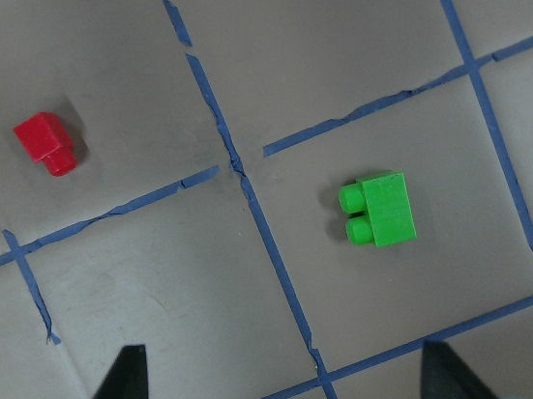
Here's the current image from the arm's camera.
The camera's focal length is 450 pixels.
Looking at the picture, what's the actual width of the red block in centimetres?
Roughly 3.8 cm.

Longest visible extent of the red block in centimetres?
5.8 cm or so.

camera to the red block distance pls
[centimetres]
40.8 cm from the camera.

